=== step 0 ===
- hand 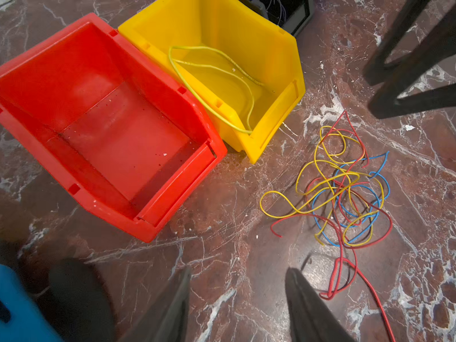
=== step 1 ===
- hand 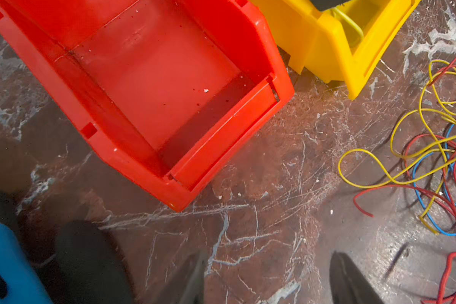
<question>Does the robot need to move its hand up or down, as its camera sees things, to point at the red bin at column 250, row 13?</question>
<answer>Should be up.</answer>
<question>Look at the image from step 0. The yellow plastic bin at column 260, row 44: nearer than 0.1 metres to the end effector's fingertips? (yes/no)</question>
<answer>No.</answer>
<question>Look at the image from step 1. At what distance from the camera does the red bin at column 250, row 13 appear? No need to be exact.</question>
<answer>About 0.16 metres.</answer>
